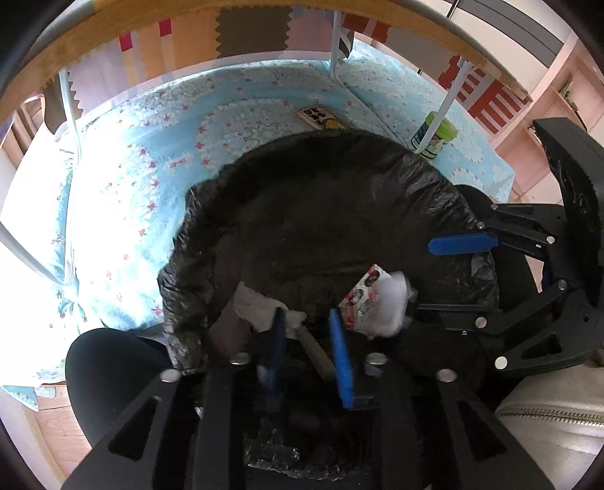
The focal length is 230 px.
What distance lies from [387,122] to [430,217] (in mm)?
388

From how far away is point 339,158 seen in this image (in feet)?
0.53

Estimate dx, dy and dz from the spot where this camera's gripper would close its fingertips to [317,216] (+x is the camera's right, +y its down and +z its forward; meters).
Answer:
(0.009, -0.072, 0.080)

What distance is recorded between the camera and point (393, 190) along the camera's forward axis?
185 mm

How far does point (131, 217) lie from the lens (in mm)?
247

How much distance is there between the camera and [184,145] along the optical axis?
293 millimetres

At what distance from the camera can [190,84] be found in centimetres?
35.2

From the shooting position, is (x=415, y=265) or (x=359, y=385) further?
(x=415, y=265)

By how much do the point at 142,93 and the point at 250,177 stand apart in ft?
1.71

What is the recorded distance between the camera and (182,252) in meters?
0.10

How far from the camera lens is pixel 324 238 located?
23.1 cm

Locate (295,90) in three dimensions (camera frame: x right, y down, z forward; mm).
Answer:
(-26, -352, 395)

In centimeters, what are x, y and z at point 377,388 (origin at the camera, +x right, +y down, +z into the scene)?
(2.4, 4.4, 6.7)

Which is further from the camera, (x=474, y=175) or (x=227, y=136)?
(x=474, y=175)

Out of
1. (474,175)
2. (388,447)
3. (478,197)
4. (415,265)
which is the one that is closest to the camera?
(388,447)

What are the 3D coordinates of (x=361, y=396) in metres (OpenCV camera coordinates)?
(0.018, 0.046, 0.065)

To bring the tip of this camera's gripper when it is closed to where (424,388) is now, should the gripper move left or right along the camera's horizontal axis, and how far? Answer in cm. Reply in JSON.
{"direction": "right", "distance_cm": 4.3}

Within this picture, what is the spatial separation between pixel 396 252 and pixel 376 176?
0.08 meters

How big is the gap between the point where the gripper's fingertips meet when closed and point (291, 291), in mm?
119

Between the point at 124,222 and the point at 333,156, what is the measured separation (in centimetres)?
28.8

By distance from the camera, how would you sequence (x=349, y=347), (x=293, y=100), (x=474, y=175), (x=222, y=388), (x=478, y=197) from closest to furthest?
(x=222, y=388)
(x=349, y=347)
(x=478, y=197)
(x=293, y=100)
(x=474, y=175)

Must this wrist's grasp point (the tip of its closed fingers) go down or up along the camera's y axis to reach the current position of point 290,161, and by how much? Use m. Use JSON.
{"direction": "up", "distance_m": 0.099}

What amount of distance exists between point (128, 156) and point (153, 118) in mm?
99

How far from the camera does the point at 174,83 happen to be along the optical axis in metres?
0.35

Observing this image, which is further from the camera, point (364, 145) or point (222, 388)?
point (364, 145)

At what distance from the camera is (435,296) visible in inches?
7.87

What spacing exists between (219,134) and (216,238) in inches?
11.06
